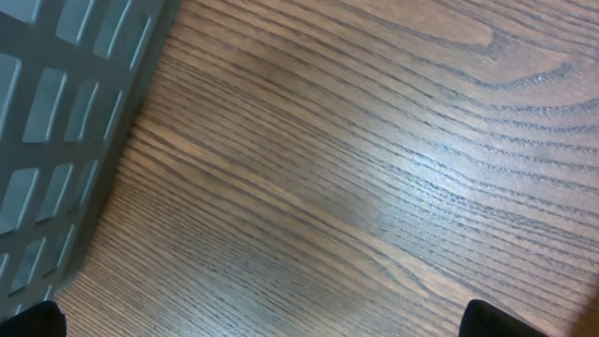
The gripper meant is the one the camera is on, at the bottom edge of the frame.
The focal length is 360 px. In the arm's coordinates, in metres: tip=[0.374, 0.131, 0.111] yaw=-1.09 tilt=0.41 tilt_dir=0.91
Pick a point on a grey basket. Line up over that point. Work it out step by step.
Grey basket: at (26, 70)
Going straight down, the gripper lands at: (286, 237)
Offset right in the picture ≈ -0.084 m
Offset up in the picture ≈ 0.074 m
Picture right, in the arm's axes = (cos(yaw), sin(yaw)) = (cos(-1.09), sin(-1.09)) = (0.462, -0.887)
Picture up, in the arm's axes = (-sin(yaw), cos(yaw)) = (0.887, 0.462)
Move = offset right × picture right + offset up × picture up = -0.084 × (0.462, -0.887) + 0.074 × (0.887, 0.462) = (0.027, 0.109) m
Target = tip + move = (0.374, 0.131) + (0.027, 0.109) = (0.401, 0.240) m
Distance to move = √(0.027² + 0.109²) = 0.112 m
Lined up already (within 0.02 m)? 0.112 ≥ 0.02, so no
